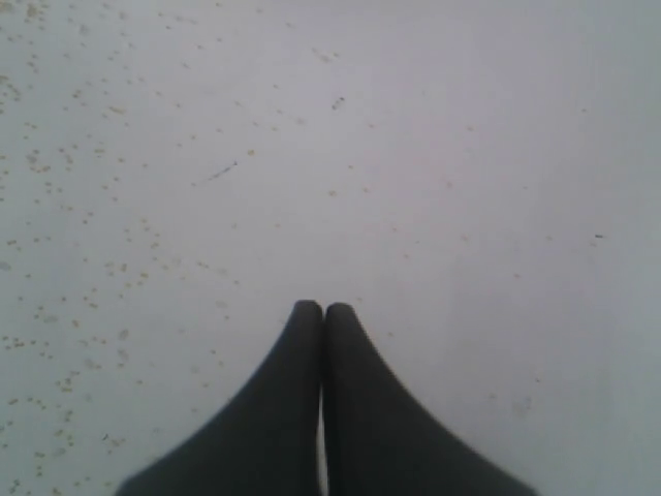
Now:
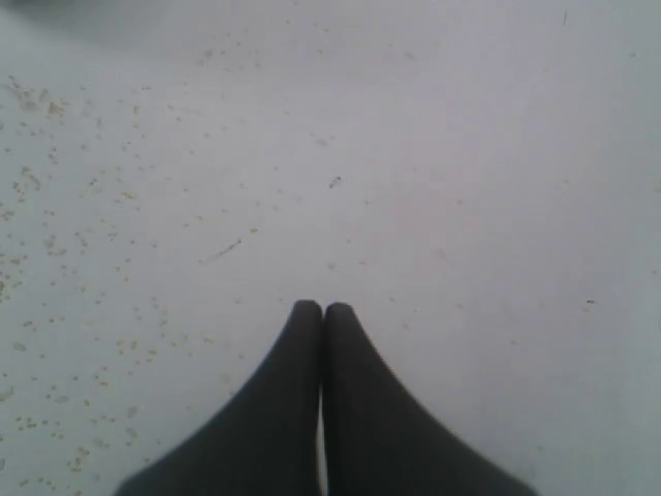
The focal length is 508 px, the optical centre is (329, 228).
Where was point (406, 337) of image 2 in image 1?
[407, 267]
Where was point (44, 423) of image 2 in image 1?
[33, 344]
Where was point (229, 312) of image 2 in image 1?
[225, 237]
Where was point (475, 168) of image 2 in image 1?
[488, 93]
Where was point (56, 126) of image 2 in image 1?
[36, 31]
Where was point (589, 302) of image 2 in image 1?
[597, 236]
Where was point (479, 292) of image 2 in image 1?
[485, 224]
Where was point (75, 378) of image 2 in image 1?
[64, 300]
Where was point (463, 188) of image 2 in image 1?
[474, 114]
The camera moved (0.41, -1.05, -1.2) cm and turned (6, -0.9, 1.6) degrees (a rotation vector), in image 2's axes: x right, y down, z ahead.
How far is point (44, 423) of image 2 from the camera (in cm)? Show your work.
Match in image 1: (33, 344)
Lens distortion: small
Corrected for the turn = (33, 344) rotated by (-6, 0.9, -1.6) degrees = (39, 409)
Disparity in y = 409 - 423 = -14 px
Pixels from centre = 409 - 228 = 181 px
Depth = (focal length * move down - pixels from centre * move ahead) / disparity = (508 * (-1.05) - 181 * (-1.2)) / (-14) = (-533.4 - (-217.2)) / (-14) = -316.2 / (-14) = 22.6 cm
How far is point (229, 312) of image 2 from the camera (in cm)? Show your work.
Match in image 1: (225, 237)
Lens distortion: small
Corrected for the turn = (225, 237) rotated by (-6, 0.9, -1.6) degrees = (234, 293)
Disparity in y = 293 - 312 = -19 px
Pixels from centre = 293 - 228 = 65 px
Depth = (focal length * move down - pixels from centre * move ahead) / disparity = (508 * (-1.05) - 65 * (-1.2)) / (-19) = (-533.4 - (-78)) / (-19) = -455.4 / (-19) = 24.0 cm
